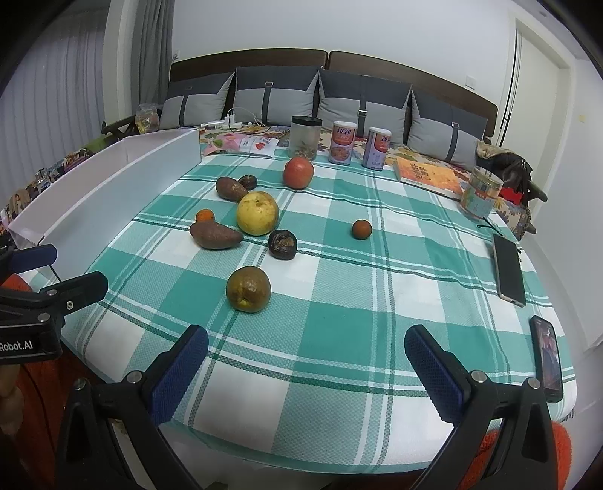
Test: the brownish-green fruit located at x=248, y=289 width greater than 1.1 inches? Yes.
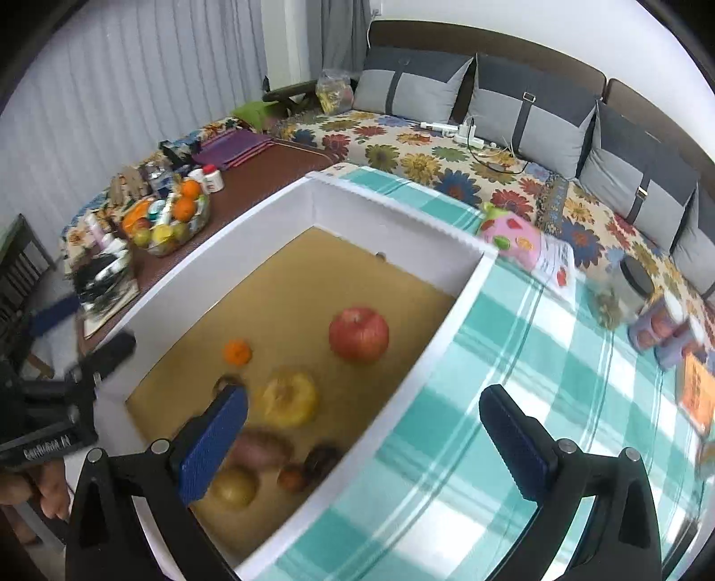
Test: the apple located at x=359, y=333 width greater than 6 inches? No.
